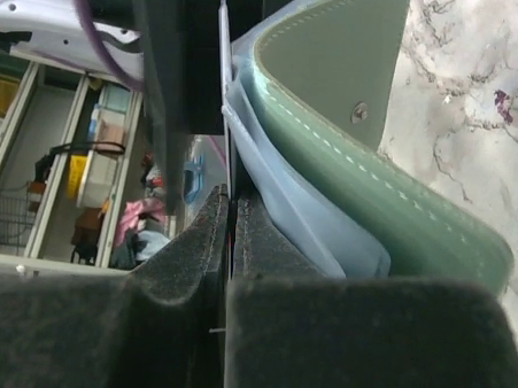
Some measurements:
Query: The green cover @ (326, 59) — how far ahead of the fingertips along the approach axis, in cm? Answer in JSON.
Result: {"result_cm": 4.2}
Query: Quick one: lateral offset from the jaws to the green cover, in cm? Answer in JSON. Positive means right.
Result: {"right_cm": 3.0}
